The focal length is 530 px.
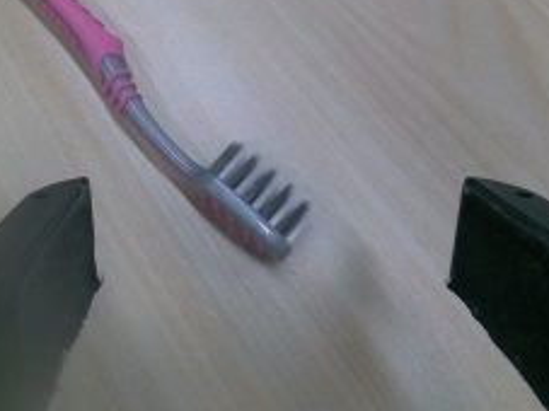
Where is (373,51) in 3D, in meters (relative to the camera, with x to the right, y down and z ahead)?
(0.029, -0.045, 0.155)

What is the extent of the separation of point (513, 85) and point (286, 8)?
0.070 m

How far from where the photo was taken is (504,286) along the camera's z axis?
90mm

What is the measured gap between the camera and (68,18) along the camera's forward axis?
0.464 ft

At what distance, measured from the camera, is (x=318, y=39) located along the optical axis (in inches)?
6.06

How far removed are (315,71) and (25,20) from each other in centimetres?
8.6

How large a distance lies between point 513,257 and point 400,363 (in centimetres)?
6.2

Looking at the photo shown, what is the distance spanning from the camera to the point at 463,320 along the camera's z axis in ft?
0.468

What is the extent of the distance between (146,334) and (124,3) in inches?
3.75

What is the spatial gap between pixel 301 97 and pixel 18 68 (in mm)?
81

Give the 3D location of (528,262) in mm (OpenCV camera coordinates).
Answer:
(38, 8, 83)

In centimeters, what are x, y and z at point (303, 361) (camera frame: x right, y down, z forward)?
(0.7, 3.9, 13.6)

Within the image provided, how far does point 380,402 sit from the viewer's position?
0.448 feet

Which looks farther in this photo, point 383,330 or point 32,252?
point 383,330

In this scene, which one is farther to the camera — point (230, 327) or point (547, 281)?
point (230, 327)

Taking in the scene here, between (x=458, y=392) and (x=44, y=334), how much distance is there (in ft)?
0.348

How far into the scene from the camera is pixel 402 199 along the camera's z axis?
14.7 cm

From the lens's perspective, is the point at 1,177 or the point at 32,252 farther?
the point at 1,177

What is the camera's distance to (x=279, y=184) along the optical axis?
144mm

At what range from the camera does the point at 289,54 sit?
5.98 inches

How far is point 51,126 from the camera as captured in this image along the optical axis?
14.0 cm
